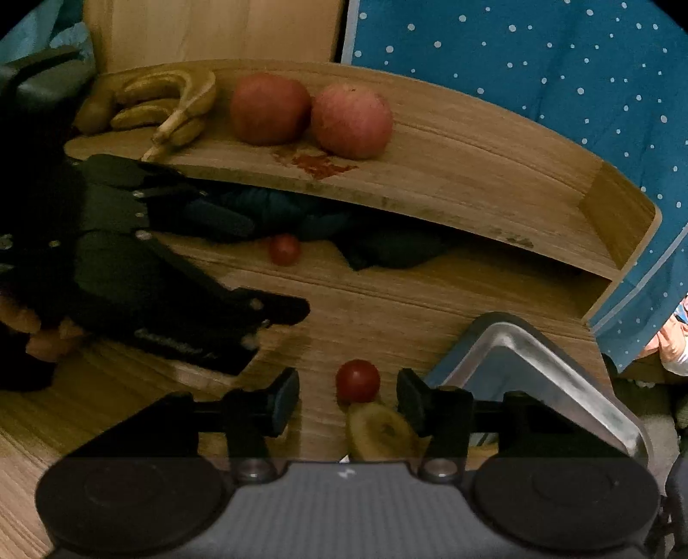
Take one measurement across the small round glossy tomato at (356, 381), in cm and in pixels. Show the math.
Actual span ≈ 2.4 cm
Edges: (335, 385), (380, 378)
Span in pixels = √((380 - 335)² + (385 - 378)²) = 46 px
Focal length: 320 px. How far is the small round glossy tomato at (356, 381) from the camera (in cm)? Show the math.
Depth = focal length · actual span / span in pixels = 320 · 2.4 / 46 = 16.7 cm
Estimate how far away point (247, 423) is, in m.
0.074
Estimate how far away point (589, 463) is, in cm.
4.5
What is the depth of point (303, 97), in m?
0.208
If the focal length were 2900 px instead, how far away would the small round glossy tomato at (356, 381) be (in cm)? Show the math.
Depth = focal length · actual span / span in pixels = 2900 · 2.4 / 46 = 151.3 cm
